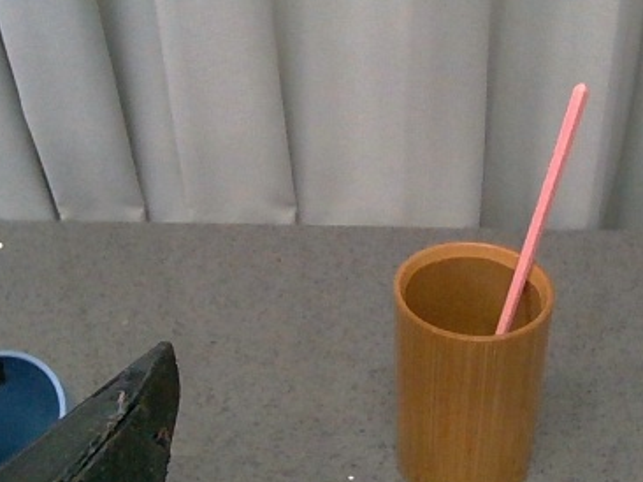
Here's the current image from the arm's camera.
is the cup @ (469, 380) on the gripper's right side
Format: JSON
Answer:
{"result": true}
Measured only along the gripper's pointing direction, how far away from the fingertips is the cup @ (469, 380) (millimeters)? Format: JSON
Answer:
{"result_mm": 179}
